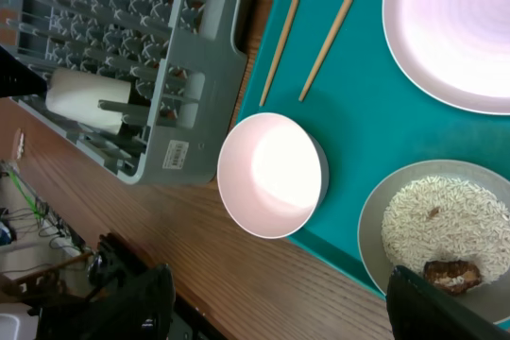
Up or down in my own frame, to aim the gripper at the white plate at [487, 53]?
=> Up
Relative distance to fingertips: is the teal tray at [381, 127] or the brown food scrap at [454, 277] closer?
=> The brown food scrap
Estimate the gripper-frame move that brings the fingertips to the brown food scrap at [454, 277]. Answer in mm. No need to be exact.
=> 131 millimetres to the right / 97 millimetres down / 102 millimetres forward
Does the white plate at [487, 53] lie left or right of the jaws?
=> Right
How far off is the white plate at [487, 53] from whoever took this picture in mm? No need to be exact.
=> 233 millimetres
